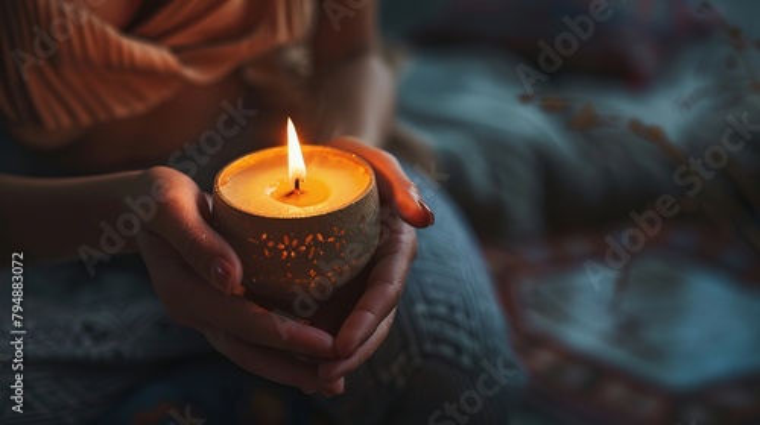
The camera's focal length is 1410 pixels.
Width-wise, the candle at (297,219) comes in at 92 mm.
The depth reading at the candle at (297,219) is 746 mm.
